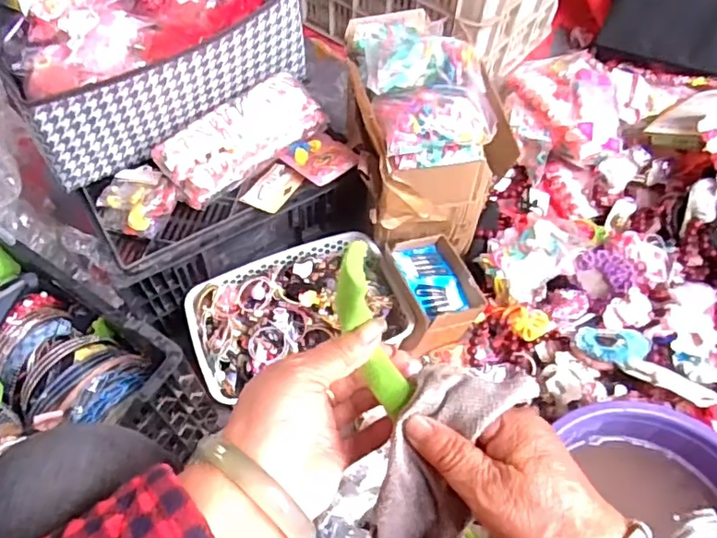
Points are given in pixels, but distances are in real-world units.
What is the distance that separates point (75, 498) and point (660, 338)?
0.815 m

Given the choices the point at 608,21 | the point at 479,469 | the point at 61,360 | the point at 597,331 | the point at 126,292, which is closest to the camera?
the point at 479,469

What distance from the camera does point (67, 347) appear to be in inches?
26.53

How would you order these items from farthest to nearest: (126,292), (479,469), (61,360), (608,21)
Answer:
(608,21), (126,292), (61,360), (479,469)

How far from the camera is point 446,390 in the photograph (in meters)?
0.312

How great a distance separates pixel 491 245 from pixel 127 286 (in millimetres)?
564

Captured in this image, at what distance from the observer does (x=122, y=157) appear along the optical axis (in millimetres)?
770

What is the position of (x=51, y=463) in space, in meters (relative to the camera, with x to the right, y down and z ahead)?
(-0.176, 0.111, 0.308)

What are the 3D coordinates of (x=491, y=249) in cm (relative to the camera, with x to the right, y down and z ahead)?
(21.0, -3.1, 93.8)

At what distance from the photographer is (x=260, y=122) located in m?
0.760

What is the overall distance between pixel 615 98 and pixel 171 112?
78.4 cm

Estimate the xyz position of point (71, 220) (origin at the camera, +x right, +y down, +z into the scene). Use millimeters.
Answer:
(-536, -91, 1006)

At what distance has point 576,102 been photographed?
101.7 cm

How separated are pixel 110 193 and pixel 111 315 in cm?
18.4

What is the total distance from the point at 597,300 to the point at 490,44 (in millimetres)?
513

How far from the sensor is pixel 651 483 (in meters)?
0.764

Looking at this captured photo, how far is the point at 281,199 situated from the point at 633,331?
1.706 feet

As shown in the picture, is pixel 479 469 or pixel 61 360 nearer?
pixel 479 469

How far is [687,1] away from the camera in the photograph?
1.155 m

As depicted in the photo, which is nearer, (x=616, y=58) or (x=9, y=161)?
(x=9, y=161)

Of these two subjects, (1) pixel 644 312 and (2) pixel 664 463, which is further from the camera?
(1) pixel 644 312

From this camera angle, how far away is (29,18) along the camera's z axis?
0.729m

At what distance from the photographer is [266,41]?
2.505 feet
